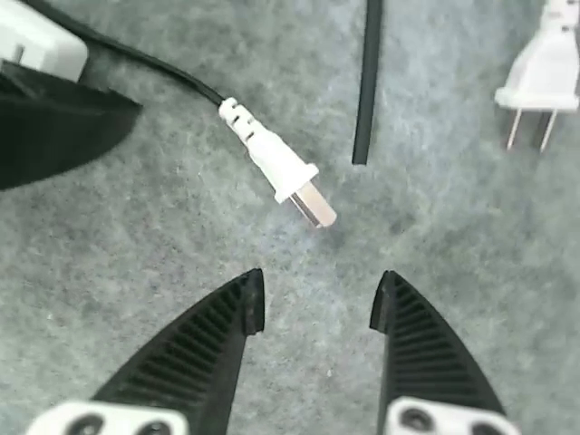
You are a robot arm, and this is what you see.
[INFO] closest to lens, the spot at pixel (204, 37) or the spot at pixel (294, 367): The spot at pixel (204, 37)
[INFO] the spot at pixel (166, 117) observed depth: 0.145 m
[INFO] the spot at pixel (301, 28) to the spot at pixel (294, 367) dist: 0.134 m
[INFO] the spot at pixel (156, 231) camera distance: 0.157 m
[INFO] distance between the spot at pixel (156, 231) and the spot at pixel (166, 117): 0.043 m
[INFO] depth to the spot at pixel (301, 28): 0.138 m
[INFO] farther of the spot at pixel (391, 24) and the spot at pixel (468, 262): The spot at pixel (468, 262)
